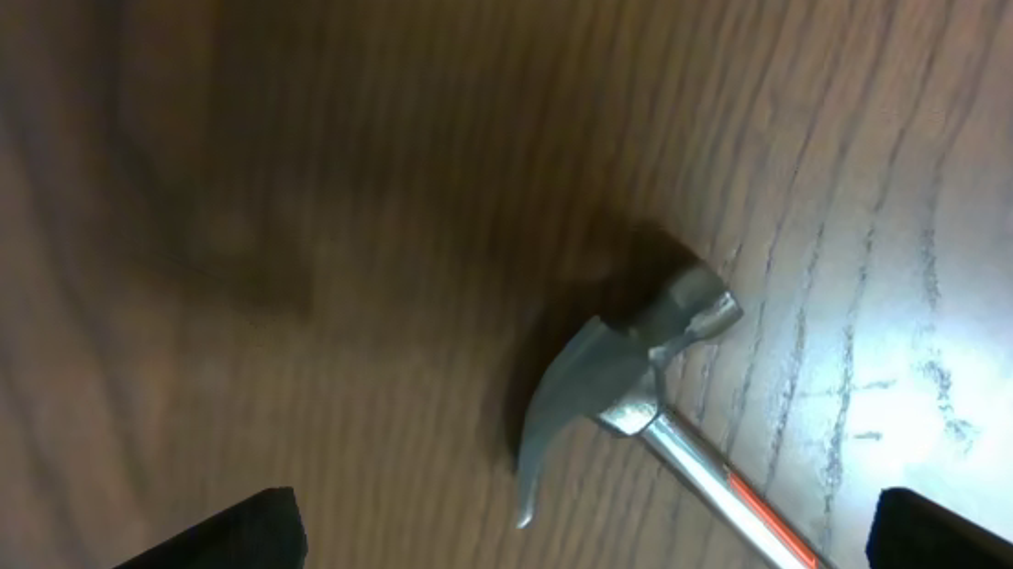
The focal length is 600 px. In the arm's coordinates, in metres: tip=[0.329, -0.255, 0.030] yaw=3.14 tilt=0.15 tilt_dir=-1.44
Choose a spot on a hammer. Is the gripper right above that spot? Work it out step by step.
Hammer: at (601, 384)
Going straight down, the gripper lands at: (585, 421)
Error right in the image ≈ 0.003 m
Error up in the image ≈ 0.015 m
Image right, in the arm's axes = (cos(yaw), sin(yaw)) = (cos(3.14), sin(3.14)) = (-1.000, 0.002)
Image up, in the arm's axes = (-sin(yaw), cos(yaw)) = (-0.002, -1.000)
Move = error right * image right + error up * image up = 0.003 * (-1.000, 0.002) + 0.015 * (-0.002, -1.000) = (-0.003, -0.015) m
New position = tip + move = (0.329, -0.255) + (-0.003, -0.015) = (0.326, -0.270) m
Length of the move = sqrt((-0.003)^2 + (-0.015)^2) = 0.015 m
Lined up (within 0.02 m)? 0.015 < 0.02, so yes
